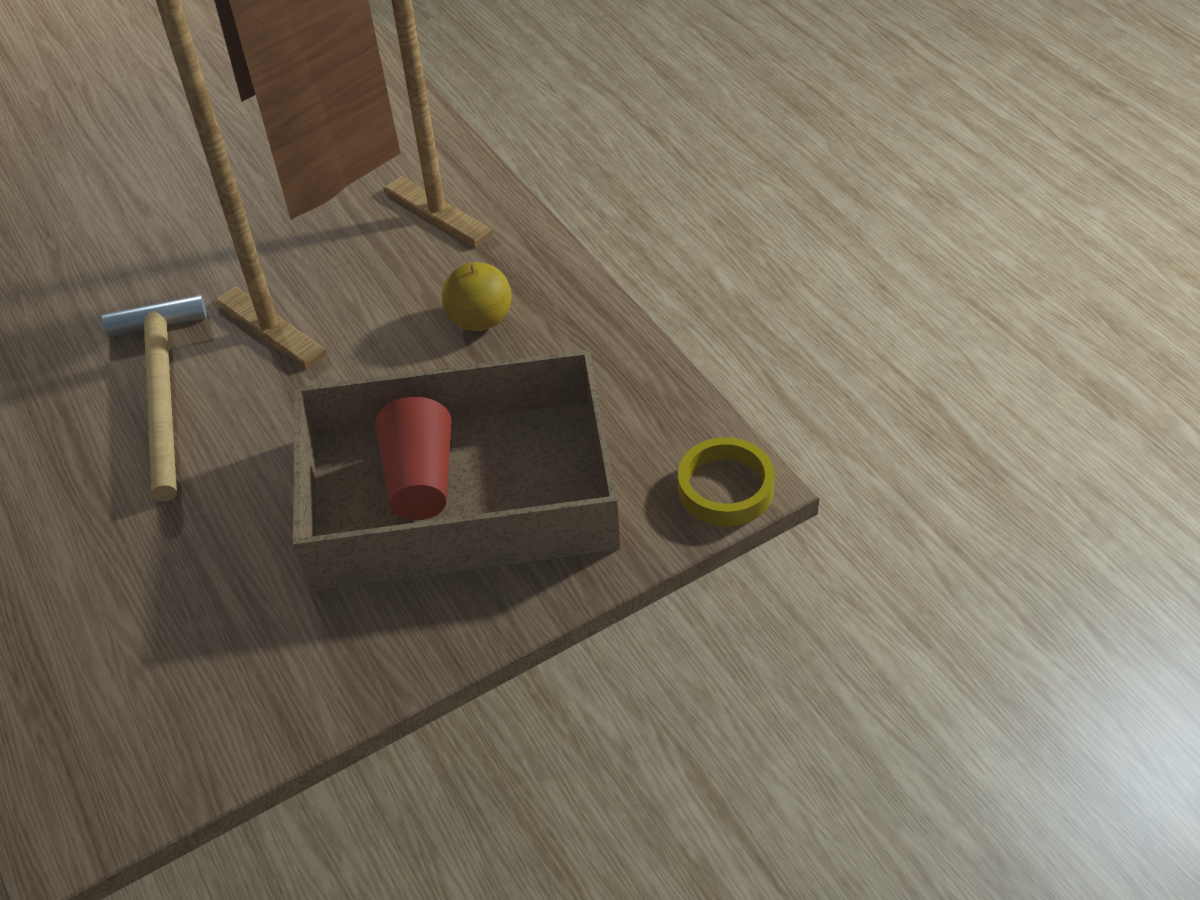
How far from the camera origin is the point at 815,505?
138.9 cm

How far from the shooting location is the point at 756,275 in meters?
2.559

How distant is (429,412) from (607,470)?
195 millimetres

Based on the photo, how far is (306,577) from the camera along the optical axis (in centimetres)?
131.9

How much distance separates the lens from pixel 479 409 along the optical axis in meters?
1.461

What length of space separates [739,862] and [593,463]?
2.263 feet

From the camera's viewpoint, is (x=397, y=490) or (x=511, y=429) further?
(x=511, y=429)

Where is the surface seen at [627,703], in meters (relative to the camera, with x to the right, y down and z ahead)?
(0.039, 0.360, 1.988)

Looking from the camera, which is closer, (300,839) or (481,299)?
(481,299)

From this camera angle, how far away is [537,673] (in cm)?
202.8

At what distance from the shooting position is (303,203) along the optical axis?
4.885 feet

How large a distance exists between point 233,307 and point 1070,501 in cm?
132.2

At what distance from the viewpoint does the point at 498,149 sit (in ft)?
9.319

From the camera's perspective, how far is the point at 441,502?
4.435 ft

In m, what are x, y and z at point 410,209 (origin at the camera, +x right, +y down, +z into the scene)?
(-0.231, -0.293, 1.702)

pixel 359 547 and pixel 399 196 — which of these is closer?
pixel 359 547

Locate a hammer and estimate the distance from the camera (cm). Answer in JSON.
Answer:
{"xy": [157, 378], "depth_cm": 149.7}

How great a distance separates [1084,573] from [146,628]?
4.570ft
